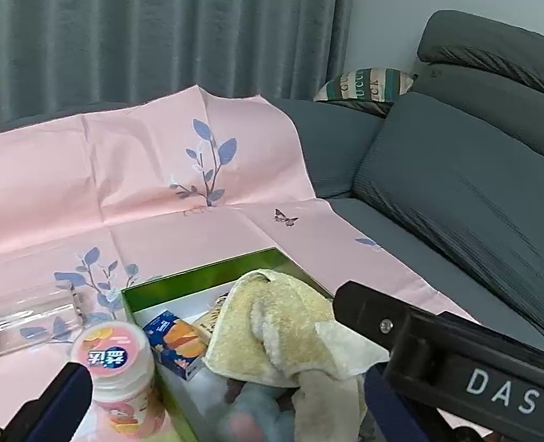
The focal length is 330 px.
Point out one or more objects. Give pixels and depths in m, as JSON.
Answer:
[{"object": "small blue packet", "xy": [175, 340], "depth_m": 0.309}, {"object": "pink-capped bottle", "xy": [121, 383], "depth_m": 0.185}, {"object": "grey sofa", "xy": [471, 201], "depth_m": 0.635}, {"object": "pink sheet", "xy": [60, 201], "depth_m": 0.513}, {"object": "green box", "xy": [178, 407], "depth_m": 0.203}]

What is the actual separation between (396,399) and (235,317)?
20.8 centimetres

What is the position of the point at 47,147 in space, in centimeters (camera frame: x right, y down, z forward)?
(-40.5, -15.5, 49.4)

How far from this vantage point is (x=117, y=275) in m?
0.426

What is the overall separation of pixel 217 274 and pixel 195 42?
3.103 feet

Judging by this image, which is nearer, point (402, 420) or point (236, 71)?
point (402, 420)

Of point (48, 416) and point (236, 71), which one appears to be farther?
point (236, 71)

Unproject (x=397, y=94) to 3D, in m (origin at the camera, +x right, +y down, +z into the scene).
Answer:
(0.411, -0.418, 0.955)

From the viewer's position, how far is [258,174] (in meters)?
0.713

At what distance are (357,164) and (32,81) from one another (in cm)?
99.4

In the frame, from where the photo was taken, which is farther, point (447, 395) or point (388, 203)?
point (388, 203)

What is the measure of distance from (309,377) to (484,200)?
632 mm

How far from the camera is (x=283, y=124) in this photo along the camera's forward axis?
75.9 centimetres

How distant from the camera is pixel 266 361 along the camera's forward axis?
0.819ft

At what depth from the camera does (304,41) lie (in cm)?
125.1

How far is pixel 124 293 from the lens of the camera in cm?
30.5

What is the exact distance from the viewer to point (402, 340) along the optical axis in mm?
76

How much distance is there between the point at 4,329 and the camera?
299 millimetres
